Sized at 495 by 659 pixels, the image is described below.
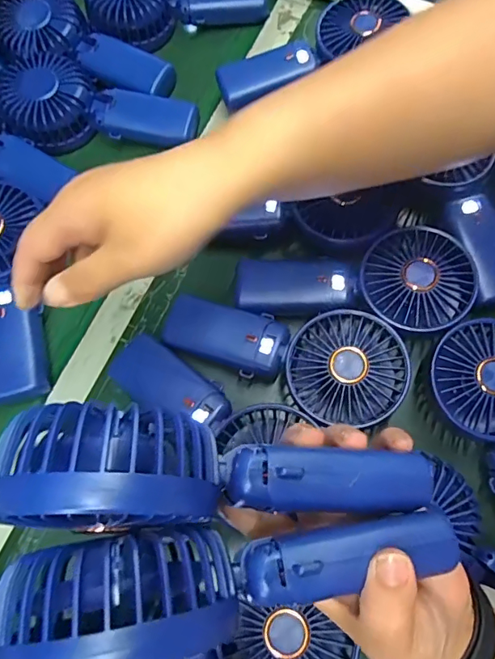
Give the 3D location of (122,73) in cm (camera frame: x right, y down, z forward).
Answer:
(-11.9, -24.6, 47.4)

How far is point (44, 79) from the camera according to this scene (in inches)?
17.67

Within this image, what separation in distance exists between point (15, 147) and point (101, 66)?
0.117 meters

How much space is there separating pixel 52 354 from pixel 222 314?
14.5cm

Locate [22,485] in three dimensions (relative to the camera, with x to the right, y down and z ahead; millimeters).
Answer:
(-75, 53, 162)

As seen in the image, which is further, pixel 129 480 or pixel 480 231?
pixel 480 231

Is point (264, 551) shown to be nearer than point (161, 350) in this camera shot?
Yes

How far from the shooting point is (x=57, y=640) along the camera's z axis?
14.6cm

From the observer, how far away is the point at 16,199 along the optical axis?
0.409m

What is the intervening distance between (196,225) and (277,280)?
156mm

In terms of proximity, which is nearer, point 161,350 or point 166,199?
point 166,199

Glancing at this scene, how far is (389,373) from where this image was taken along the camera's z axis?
0.363m

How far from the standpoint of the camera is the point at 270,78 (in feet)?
1.439

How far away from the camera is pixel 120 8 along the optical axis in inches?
18.82

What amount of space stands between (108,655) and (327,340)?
0.273 meters

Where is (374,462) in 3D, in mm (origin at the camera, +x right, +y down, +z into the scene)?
(58, 61, 211)

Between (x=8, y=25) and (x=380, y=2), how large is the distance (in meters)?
0.354

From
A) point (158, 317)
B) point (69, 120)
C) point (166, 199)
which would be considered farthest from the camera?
point (69, 120)

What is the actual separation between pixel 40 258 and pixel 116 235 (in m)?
0.052

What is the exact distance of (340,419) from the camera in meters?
0.364

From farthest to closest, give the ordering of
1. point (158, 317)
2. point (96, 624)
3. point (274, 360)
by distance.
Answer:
point (158, 317), point (274, 360), point (96, 624)

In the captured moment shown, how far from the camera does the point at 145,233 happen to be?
0.230m

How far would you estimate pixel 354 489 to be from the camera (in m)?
0.202
